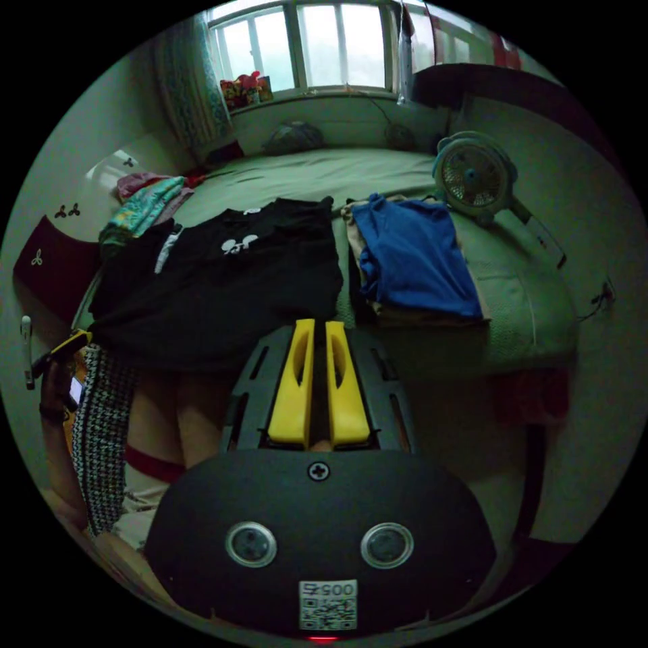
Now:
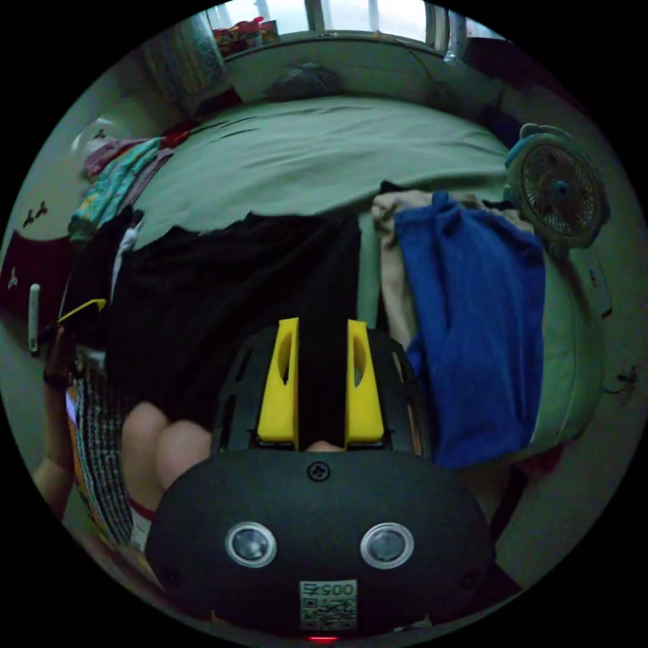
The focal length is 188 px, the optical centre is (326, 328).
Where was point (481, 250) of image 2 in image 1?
[399, 214]
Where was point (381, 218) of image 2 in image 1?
[345, 213]
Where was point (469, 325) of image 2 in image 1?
[390, 236]
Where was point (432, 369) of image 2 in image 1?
[372, 249]
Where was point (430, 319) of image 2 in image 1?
[370, 238]
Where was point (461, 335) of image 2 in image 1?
[385, 237]
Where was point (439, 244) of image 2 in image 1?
[372, 213]
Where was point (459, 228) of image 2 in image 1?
[383, 208]
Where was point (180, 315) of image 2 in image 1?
[225, 273]
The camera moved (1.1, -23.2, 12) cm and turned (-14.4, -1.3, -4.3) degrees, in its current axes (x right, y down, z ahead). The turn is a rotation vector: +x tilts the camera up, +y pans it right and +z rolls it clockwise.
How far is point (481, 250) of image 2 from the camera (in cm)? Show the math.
Same point in image 1: (399, 214)
Lens distortion: too large to triangulate
Depth by eye ≈ 16.4 cm
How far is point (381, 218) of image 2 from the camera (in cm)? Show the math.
Same point in image 1: (345, 213)
Lens distortion: too large to triangulate
Depth by eye ≈ 20.8 cm
